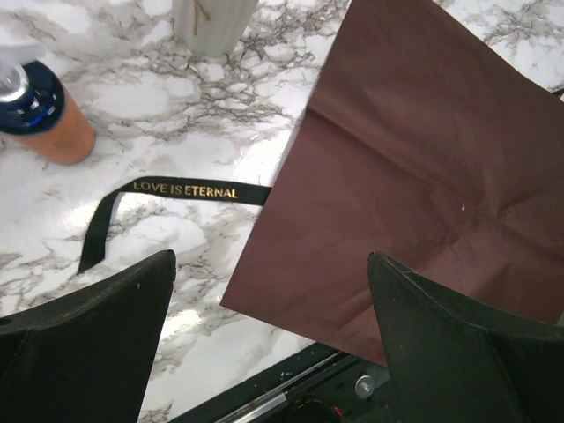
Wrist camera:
Give the depth of point <233, 286> relative to the camera. Measure in inches. Round it.
The camera sees point <233, 286> at a depth of 16 in.

How much is the distance from point <167, 85> to point <233, 286>? Measure in inches. Round it.
A straight line from point <167, 85> to point <233, 286> would be 10 in long.

Report the depth value at point <419, 359>. Measure in inches. Round it.
From where the picture was taken, point <419, 359> is about 4 in away.

How far into the scene is point <167, 85>, counting from the camera? Measure in inches. Round it.
Point <167, 85> is at a depth of 15 in.

Tell me the distance between point <170, 402> and point <299, 236>. Measure in inches. Round it.
The Euclidean distance from point <170, 402> to point <299, 236> measures 10 in.

Distance from camera to point <170, 402> minus distance to point <139, 335>: what is it? Measure in inches. Round it.
From the viewpoint, point <170, 402> is farther than point <139, 335> by approximately 11 in.

Which is at less depth: point <117, 185> or point <299, 236>?
For point <117, 185> versus point <299, 236>, closer to the camera is point <117, 185>.

